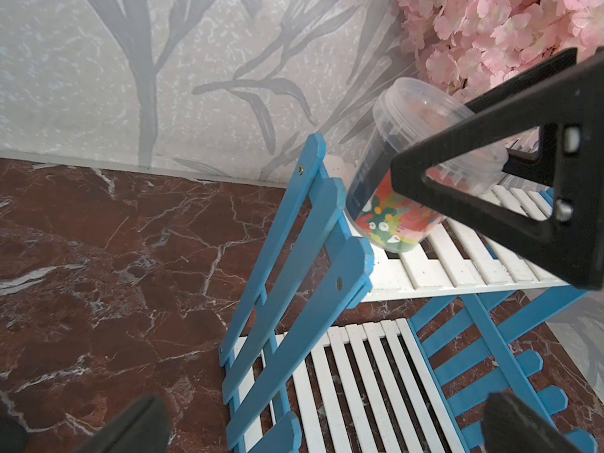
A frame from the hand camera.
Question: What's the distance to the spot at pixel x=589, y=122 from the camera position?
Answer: About 0.089 m

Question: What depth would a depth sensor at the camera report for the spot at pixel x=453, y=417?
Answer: About 0.426 m

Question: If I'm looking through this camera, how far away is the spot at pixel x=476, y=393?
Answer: About 0.401 m

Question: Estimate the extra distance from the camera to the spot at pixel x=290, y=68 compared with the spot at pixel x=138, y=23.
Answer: About 0.092 m

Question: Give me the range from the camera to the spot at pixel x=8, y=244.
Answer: About 0.397 m

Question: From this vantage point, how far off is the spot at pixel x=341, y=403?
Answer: About 0.404 m

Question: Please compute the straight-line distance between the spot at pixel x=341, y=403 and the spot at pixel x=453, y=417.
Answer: About 0.157 m

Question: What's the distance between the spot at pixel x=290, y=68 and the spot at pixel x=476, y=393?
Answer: About 0.503 m

